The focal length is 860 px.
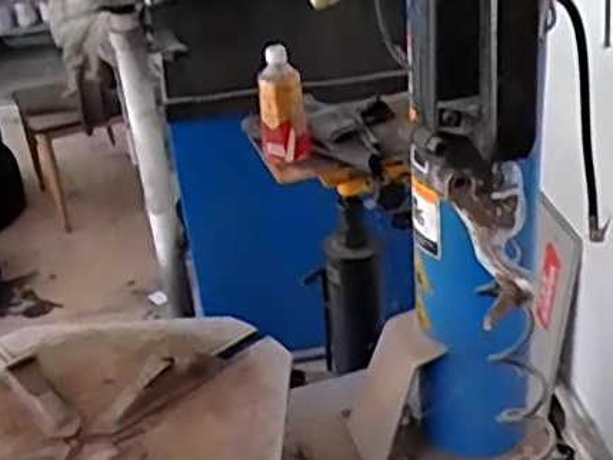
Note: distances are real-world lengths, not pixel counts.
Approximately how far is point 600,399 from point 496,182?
112.9cm

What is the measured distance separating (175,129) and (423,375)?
0.839 meters

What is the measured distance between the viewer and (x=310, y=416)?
49.95 inches

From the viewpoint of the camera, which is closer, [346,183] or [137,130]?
[346,183]

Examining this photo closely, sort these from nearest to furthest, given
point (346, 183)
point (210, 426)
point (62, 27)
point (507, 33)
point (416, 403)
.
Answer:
point (507, 33) < point (210, 426) < point (416, 403) < point (346, 183) < point (62, 27)

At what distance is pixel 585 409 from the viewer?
1.601 meters

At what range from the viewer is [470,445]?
3.863ft

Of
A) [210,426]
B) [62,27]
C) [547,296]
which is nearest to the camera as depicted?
[210,426]

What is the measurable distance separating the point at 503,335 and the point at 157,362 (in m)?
0.461

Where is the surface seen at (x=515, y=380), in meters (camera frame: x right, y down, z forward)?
(0.277, 0.200, 1.138)

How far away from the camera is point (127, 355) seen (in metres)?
1.232

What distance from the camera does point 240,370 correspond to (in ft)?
3.863

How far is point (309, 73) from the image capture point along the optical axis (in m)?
1.978

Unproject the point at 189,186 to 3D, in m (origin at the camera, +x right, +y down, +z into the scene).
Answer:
(-0.259, -0.096, 1.915)

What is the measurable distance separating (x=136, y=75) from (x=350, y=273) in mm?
593

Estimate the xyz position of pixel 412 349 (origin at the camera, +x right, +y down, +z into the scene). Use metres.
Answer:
(0.141, 0.159, 1.150)

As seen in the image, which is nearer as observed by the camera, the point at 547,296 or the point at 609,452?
the point at 609,452

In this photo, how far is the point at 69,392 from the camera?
45.79 inches

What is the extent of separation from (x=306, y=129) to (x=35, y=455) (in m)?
0.616

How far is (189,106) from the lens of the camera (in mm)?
1700

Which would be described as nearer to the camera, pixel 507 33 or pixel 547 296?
pixel 507 33

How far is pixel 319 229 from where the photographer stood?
1.543 m

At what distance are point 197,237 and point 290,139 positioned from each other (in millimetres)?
753
